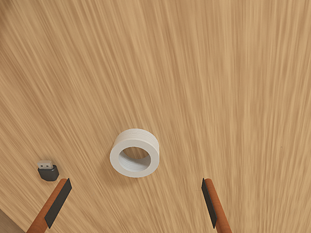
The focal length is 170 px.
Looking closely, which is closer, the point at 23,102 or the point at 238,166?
the point at 23,102

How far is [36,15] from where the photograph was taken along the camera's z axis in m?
0.12

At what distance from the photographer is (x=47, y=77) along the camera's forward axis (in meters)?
0.15

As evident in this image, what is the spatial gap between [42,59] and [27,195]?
18.4 centimetres

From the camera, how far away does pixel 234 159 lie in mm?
187

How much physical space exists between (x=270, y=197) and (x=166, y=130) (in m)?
0.17

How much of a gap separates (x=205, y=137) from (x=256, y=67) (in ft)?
0.26

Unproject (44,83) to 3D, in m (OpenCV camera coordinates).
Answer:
(-0.098, -0.029, 0.149)

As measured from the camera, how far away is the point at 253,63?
139 millimetres

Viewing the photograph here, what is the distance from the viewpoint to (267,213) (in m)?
0.23

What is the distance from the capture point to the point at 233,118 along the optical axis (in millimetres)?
163

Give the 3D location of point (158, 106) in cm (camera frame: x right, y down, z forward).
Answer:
(0.3, -1.0, 15.8)

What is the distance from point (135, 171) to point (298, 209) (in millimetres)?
230

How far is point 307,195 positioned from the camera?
0.21m

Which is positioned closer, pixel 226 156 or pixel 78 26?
pixel 78 26

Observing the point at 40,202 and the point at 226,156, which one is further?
the point at 40,202

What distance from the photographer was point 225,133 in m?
0.17

